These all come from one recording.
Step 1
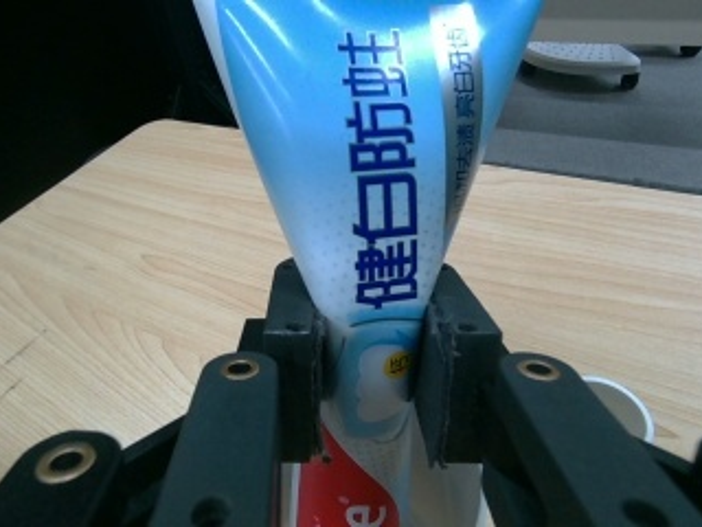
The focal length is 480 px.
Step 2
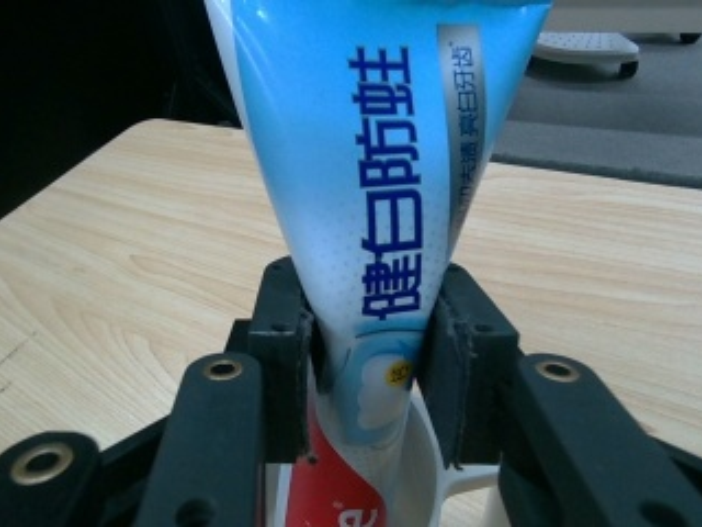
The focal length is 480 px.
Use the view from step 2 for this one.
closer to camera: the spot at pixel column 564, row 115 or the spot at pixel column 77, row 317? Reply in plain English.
That's the spot at pixel column 77, row 317.
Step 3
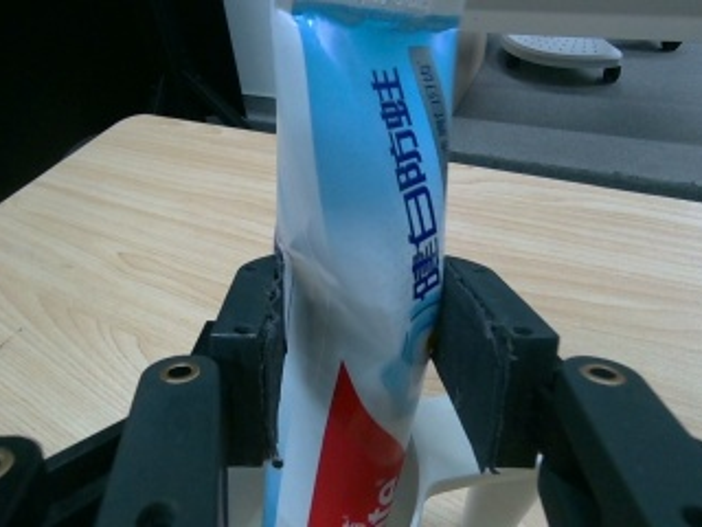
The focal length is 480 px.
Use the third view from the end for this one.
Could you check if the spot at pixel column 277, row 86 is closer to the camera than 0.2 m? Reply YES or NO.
YES
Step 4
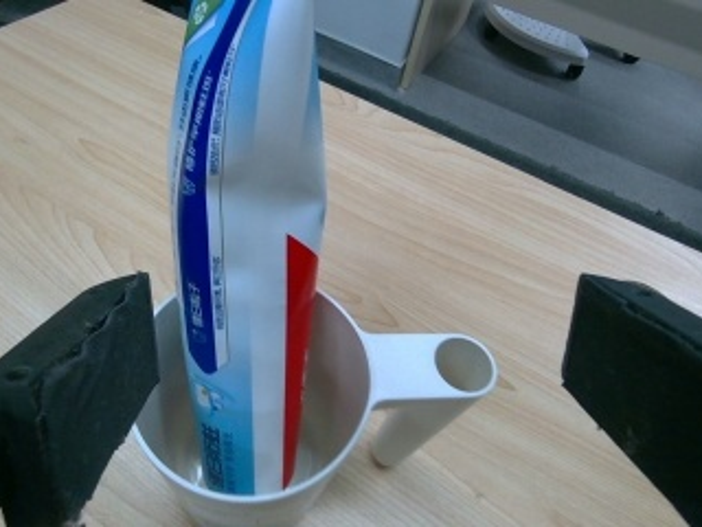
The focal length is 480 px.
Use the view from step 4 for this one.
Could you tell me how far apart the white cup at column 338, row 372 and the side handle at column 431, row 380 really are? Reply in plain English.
It's about 0.038 m.
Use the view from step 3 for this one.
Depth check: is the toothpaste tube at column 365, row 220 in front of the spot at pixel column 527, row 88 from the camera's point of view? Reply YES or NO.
YES
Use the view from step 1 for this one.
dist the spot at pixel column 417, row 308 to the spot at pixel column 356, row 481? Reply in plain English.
0.038 m or so.
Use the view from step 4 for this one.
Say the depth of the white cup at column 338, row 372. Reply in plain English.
The white cup at column 338, row 372 sits about 0.175 m away.
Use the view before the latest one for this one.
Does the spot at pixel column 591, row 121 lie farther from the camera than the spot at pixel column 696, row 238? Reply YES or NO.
YES
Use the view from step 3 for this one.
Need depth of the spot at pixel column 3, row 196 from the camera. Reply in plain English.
It's about 1.296 m away.
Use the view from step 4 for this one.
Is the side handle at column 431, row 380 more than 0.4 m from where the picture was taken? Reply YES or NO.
NO
